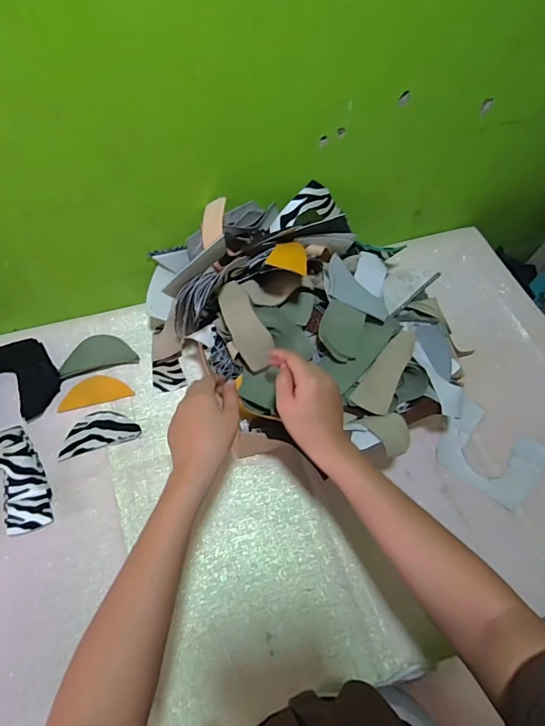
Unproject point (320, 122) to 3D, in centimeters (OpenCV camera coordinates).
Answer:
(6.2, -31.8, 51.9)

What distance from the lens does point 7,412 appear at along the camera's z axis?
0.60 metres

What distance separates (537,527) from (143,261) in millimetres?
673

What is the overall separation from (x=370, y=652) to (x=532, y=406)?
459 mm

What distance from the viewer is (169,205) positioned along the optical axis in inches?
22.11

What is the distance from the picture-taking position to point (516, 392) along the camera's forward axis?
732 millimetres

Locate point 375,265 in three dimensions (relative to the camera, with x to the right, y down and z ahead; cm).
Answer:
(16.0, -15.8, 65.2)

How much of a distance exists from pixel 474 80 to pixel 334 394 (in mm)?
481

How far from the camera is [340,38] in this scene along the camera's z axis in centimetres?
44.6

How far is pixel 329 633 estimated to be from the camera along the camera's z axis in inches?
21.01

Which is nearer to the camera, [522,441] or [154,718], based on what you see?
[154,718]

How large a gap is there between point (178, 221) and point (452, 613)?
21.66 inches

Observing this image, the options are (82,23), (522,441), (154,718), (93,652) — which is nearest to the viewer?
(93,652)

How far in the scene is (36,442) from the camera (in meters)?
0.59

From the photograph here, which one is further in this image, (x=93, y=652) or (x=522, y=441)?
(x=522, y=441)

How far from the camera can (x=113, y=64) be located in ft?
1.26

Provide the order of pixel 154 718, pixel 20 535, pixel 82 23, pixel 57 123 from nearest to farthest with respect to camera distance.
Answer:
pixel 82 23 → pixel 57 123 → pixel 154 718 → pixel 20 535

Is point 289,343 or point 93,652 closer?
point 93,652

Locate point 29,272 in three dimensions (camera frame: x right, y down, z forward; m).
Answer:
(-0.352, -0.134, 0.566)

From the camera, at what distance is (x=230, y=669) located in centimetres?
50.3

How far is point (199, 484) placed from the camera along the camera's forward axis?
1.319 ft

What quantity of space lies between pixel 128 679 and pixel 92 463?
33.1cm

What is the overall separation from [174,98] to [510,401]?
69.9 centimetres
